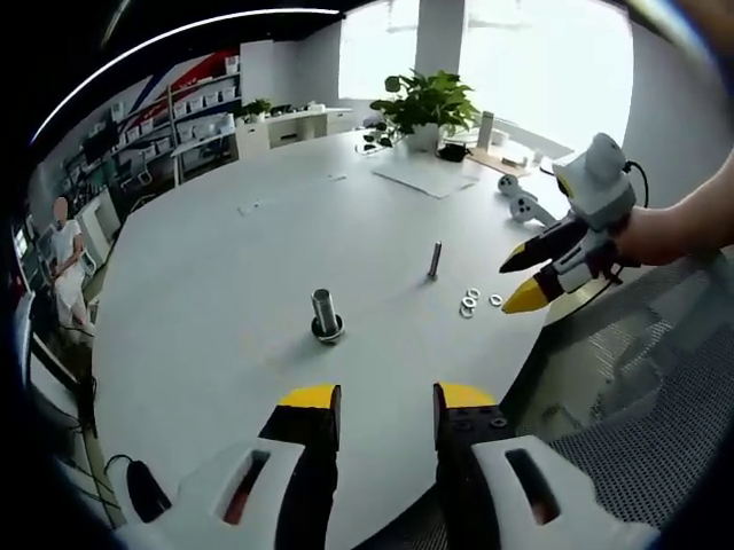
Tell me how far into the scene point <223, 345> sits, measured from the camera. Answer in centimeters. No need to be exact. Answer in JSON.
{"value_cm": 24}
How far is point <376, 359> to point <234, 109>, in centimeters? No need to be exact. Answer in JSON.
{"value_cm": 536}
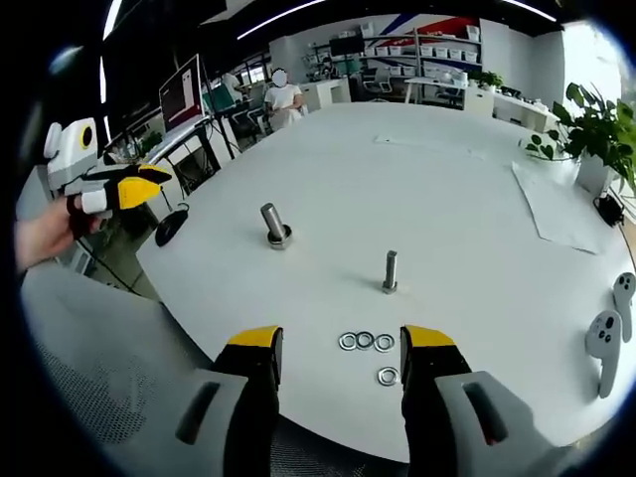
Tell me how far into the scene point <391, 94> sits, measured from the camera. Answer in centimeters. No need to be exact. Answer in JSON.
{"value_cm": 372}
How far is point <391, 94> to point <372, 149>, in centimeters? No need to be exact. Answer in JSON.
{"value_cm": 450}
